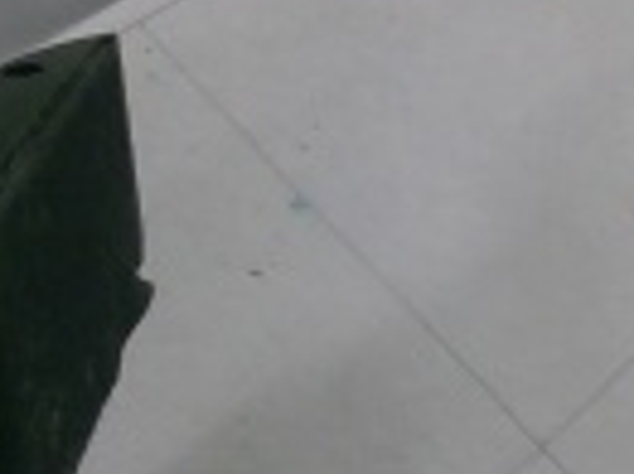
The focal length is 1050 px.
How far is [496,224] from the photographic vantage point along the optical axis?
15.8 centimetres

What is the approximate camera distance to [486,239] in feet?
0.51

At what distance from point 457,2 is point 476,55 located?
0.01 metres

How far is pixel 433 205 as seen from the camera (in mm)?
159

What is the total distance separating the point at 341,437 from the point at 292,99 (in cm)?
5.6

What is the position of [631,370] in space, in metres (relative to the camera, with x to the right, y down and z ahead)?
(0.045, 0.019, 0.147)

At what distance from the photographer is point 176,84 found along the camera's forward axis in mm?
169

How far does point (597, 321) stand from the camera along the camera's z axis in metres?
0.15

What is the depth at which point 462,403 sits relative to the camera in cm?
14.4

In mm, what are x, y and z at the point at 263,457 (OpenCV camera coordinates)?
(-6, 29, 140)

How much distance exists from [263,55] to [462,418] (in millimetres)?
68

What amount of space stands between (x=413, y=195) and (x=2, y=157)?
0.276 feet

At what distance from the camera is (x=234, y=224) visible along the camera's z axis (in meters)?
0.16

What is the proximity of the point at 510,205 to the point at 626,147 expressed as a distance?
0.02m

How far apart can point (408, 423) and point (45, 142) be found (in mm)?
72

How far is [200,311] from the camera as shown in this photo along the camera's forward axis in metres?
0.15

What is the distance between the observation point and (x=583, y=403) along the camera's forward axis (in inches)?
5.68

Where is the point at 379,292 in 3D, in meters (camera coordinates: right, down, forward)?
(0.010, 0.008, 0.152)
